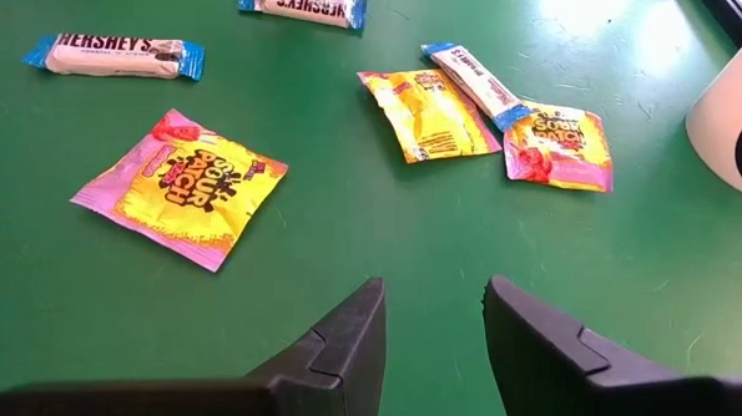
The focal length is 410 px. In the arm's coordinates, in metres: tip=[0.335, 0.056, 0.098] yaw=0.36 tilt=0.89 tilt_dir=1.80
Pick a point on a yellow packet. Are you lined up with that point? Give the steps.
Yellow packet: pixel (180, 186)
Going straight down, the gripper lands at: (387, 367)
Offset right in the picture ≈ -0.116 m
Offset up in the picture ≈ 0.085 m
Picture right, in the arm's axes = (cos(yaw), sin(yaw)) = (cos(0.36), sin(0.36)) = (0.936, 0.352)
Picture up, in the arm's axes = (-sin(yaw), cos(yaw)) = (-0.352, 0.936)
Move = offset right × picture right + offset up × picture up = -0.116 × (0.936, 0.352) + 0.085 × (-0.352, 0.936) = (-0.138, 0.039) m
Target = tip + move = (0.335, 0.056) + (-0.138, 0.039) = (0.197, 0.095) m
Distance to move = √((-0.138)² + 0.039²) = 0.143 m
Lined up (within 0.02 m)? 0.143 ≥ 0.02, so no
